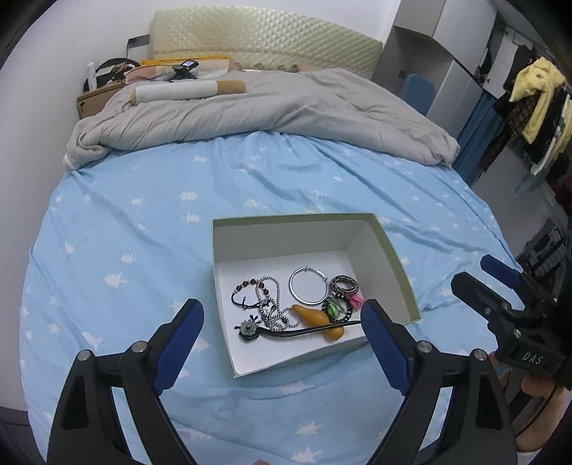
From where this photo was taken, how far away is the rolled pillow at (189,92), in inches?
23.2 in

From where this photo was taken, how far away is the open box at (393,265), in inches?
11.6 in

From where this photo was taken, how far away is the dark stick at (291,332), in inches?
11.3 in

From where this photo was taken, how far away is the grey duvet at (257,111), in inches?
21.7 in

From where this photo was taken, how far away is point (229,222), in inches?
10.5 in

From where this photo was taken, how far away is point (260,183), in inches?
18.7 in

